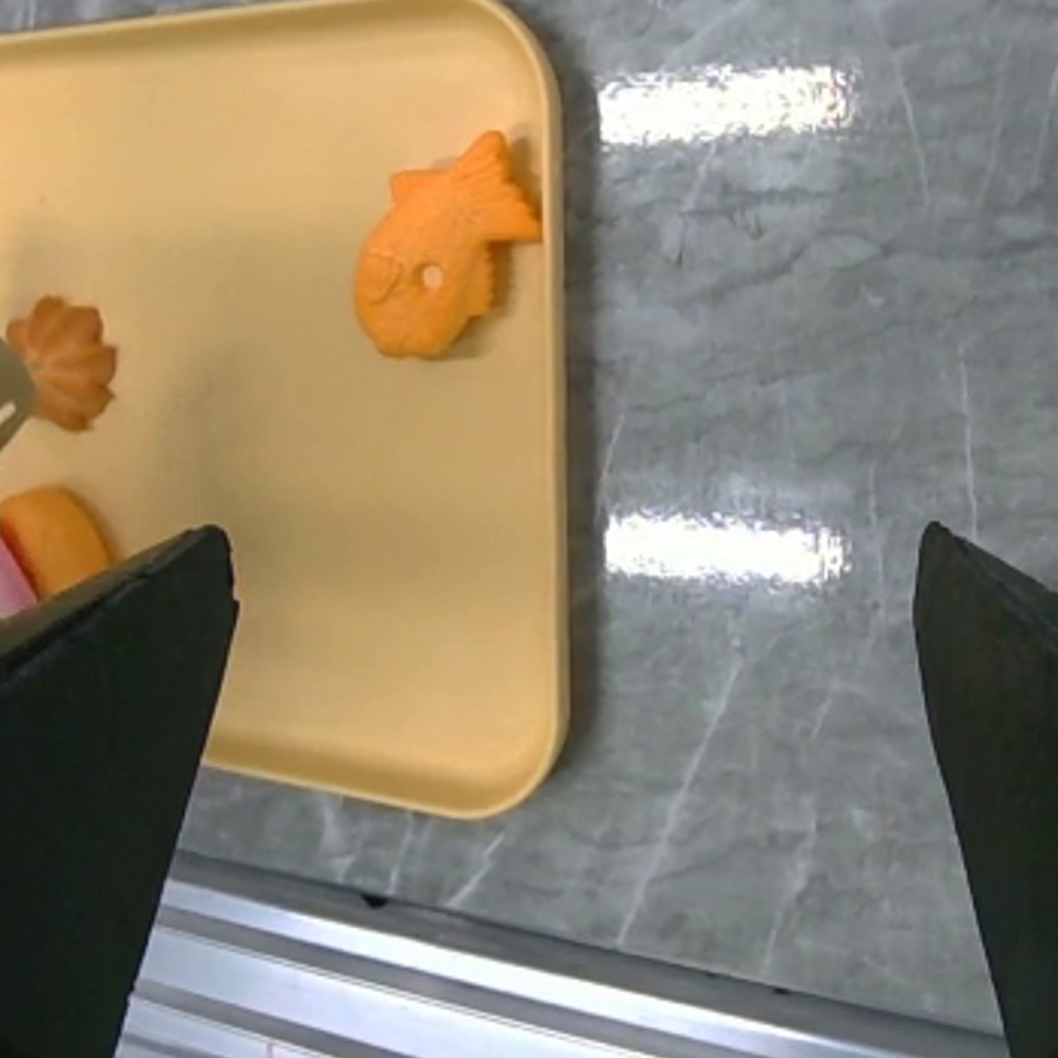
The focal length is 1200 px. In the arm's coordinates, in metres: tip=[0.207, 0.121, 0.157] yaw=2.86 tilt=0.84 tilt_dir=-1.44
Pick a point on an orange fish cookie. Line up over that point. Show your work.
Orange fish cookie: at (425, 271)
Going straight down, the gripper lands at: (852, 423)
Gap right in the image ≈ -0.106 m
Gap up in the image ≈ 0.036 m
Image right, in the arm's axes = (cos(yaw), sin(yaw)) = (cos(2.86), sin(2.86)) = (-0.961, 0.278)
Image up, in the arm's axes = (-sin(yaw), cos(yaw)) = (-0.278, -0.961)
Move = gap right · image right + gap up · image up = -0.106 · (-0.961, 0.278) + 0.036 · (-0.278, -0.961) = (0.092, -0.064) m
New position = tip + move = (0.207, 0.121) + (0.092, -0.064) = (0.299, 0.057) m
Distance to move = √(0.092² + (-0.064)²) = 0.112 m
Lined up to begin with (within 0.02 m)? 0.112 ≥ 0.02, so no
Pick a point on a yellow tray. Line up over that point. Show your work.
Yellow tray: at (177, 177)
Going straight down, the gripper lands at: (852, 423)
Gap right in the image ≈ -0.200 m
Gap up in the image ≈ 0.064 m
Image right, in the arm's axes = (cos(yaw), sin(yaw)) = (cos(2.86), sin(2.86)) = (-0.961, 0.278)
Image up, in the arm's axes = (-sin(yaw), cos(yaw)) = (-0.278, -0.961)
Move = gap right · image right + gap up · image up = -0.200 · (-0.961, 0.278) + 0.064 · (-0.278, -0.961) = (0.174, -0.117) m
New position = tip + move = (0.207, 0.121) + (0.174, -0.117) = (0.381, 0.004) m
Distance to move = √(0.174² + (-0.117)²) = 0.210 m
Lined up to begin with (within 0.02 m)? 0.210 ≥ 0.02, so no
